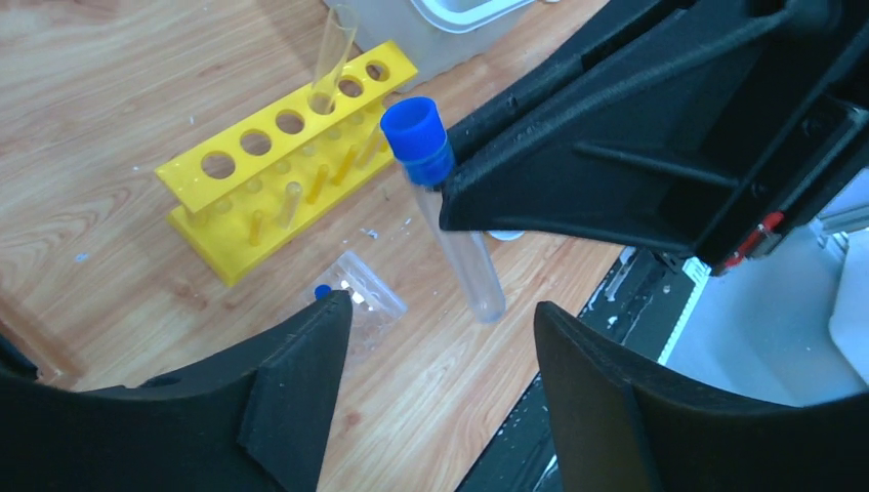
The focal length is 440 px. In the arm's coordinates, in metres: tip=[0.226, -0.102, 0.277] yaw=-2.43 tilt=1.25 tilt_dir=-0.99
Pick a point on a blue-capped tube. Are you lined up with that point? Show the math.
Blue-capped tube: pixel (411, 125)
Going straight down, the gripper lands at: (324, 369)
Gap right in the image: about -0.032 m (as if seen from straight overhead; perspective puts the point's pixel right of the landing spot)
Gap up in the image: about 0.021 m
Image right, in the arm's axes = (cos(yaw), sin(yaw)) = (cos(-2.43), sin(-2.43)) = (-0.757, -0.653)
Image up, in the arm's axes = (-sin(yaw), cos(yaw)) = (0.653, -0.757)
Move = gap right * image right + gap up * image up = -0.032 * (-0.757, -0.653) + 0.021 * (0.653, -0.757) = (0.038, 0.005) m
Goal = tip + move = (0.226, -0.102) + (0.038, 0.005) = (0.264, -0.097) m
Distance to move = sqrt(0.038^2 + 0.005^2) = 0.038 m
Lined up (within 0.02 m)? 0.038 >= 0.02, so no
